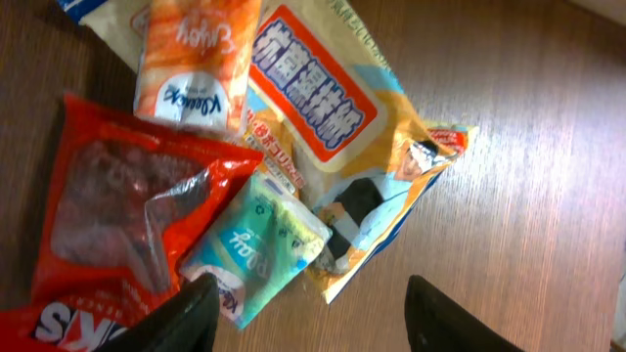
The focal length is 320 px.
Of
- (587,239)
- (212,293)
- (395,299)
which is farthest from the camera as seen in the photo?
(587,239)

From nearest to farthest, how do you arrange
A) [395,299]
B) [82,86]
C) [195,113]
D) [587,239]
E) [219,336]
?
[195,113]
[82,86]
[219,336]
[395,299]
[587,239]

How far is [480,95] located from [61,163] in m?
0.29

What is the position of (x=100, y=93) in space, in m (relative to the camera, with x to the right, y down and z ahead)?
(-0.122, -0.047, 0.182)

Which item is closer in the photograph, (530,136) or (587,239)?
(530,136)

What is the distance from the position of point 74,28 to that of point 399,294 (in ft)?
0.90

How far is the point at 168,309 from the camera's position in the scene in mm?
69

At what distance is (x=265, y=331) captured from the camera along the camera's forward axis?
0.21m

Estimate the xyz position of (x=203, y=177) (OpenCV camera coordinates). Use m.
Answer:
(-0.052, 0.001, 0.155)

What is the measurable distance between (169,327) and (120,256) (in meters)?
0.12

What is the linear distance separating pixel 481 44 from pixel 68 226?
1.007 ft

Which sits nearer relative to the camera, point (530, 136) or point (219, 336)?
point (219, 336)

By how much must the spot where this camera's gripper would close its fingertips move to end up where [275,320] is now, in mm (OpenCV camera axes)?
(-23, 64, 120)

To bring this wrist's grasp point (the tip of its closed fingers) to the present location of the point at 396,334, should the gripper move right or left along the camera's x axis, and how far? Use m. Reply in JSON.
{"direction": "right", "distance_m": 0.066}

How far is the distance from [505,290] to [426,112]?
0.547 feet

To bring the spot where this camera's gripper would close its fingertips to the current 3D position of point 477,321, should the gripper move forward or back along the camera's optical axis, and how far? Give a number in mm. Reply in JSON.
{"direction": "back", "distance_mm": 28}

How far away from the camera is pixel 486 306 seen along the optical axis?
0.859 ft

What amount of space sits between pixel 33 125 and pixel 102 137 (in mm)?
51

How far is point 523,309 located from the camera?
0.896ft

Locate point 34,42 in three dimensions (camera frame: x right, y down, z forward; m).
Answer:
(-0.152, -0.073, 0.174)

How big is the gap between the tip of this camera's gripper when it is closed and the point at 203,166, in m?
0.09

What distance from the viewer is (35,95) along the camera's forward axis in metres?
0.17

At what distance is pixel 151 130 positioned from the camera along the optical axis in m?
0.16

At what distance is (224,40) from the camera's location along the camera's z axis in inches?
5.65

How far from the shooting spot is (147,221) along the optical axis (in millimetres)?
153

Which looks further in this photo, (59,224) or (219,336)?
(219,336)

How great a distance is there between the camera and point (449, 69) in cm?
24.6
